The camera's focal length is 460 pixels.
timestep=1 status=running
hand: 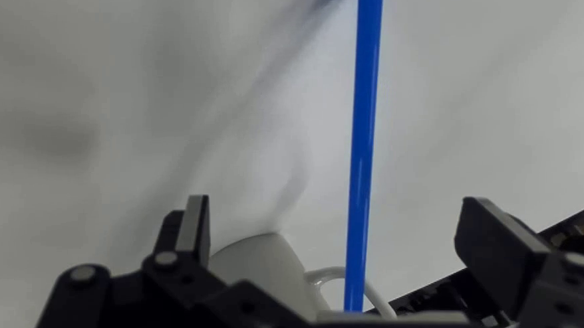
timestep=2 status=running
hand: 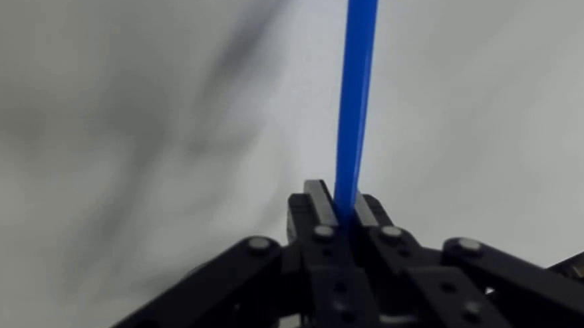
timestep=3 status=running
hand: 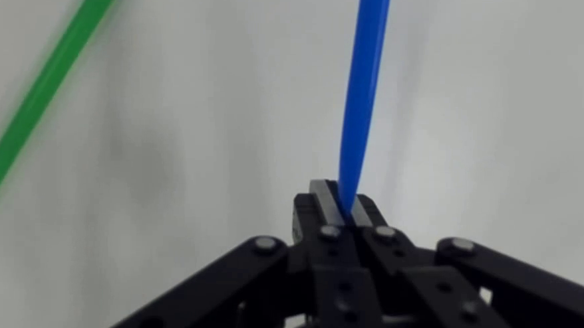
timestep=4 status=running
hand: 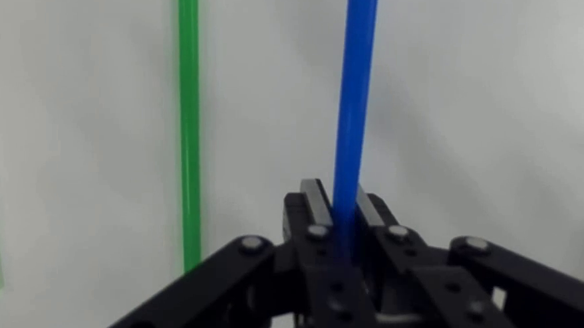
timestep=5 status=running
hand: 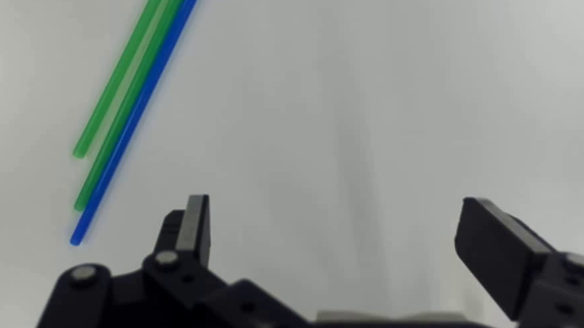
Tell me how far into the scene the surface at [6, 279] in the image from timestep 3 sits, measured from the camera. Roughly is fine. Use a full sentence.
From where the picture was taken, the surface at [6, 279] in the image from timestep 3 is about 8 in away.
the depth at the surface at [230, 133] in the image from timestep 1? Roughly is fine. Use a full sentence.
In camera coordinates, the surface at [230, 133] in the image from timestep 1 has a depth of 7 in.
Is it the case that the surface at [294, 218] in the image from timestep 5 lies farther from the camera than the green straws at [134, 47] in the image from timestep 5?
yes
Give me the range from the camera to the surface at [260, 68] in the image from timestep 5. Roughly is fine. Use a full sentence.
The surface at [260, 68] in the image from timestep 5 has a depth from the camera of 12 in.
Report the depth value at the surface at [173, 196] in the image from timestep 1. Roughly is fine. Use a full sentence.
The surface at [173, 196] in the image from timestep 1 has a depth from the camera of 8 in.
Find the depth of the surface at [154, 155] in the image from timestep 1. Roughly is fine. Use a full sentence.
Measured from the camera, the surface at [154, 155] in the image from timestep 1 is 7 in away.
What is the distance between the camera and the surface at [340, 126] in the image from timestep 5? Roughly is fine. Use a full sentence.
Relative to the camera, the surface at [340, 126] in the image from timestep 5 sits at a depth of 13 in.
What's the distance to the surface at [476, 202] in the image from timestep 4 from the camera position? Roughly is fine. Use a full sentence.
In camera coordinates, the surface at [476, 202] in the image from timestep 4 has a depth of 10 in.
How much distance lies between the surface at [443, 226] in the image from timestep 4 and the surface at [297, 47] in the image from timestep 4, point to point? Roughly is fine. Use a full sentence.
From the surface at [443, 226] in the image from timestep 4 to the surface at [297, 47] in the image from timestep 4 it is 5 in.
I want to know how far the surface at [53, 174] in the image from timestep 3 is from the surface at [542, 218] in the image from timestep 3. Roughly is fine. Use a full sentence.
From the surface at [53, 174] in the image from timestep 3 to the surface at [542, 218] in the image from timestep 3 it is 13 in.
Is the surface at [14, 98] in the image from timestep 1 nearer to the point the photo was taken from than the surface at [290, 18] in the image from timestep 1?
yes
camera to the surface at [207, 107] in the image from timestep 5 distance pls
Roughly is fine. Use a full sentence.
From where the picture was taken, the surface at [207, 107] in the image from timestep 5 is about 12 in away.
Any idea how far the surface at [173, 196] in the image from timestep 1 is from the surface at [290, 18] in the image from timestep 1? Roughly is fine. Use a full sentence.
Measured in 3D, the distance from the surface at [173, 196] in the image from timestep 1 to the surface at [290, 18] in the image from timestep 1 is 4 in.
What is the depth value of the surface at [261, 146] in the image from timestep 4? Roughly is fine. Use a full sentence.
The surface at [261, 146] in the image from timestep 4 appears at a camera distance of 8 in.
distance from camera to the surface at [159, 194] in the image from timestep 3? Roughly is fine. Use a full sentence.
The surface at [159, 194] in the image from timestep 3 is at a depth of 8 in.
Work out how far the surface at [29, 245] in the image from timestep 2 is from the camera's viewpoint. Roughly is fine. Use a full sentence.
Looking through the camera, the surface at [29, 245] in the image from timestep 2 is about 7 in away.
